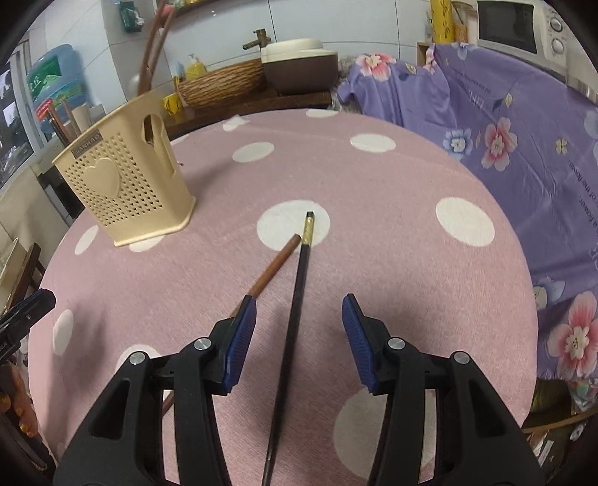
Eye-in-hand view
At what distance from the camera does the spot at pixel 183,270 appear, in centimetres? 19.8 centimetres
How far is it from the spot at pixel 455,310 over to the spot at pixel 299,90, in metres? 0.699 metres
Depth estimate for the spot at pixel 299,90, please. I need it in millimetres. 596 millimetres
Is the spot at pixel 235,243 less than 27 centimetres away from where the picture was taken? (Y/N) Y
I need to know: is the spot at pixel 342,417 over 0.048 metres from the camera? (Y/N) Y
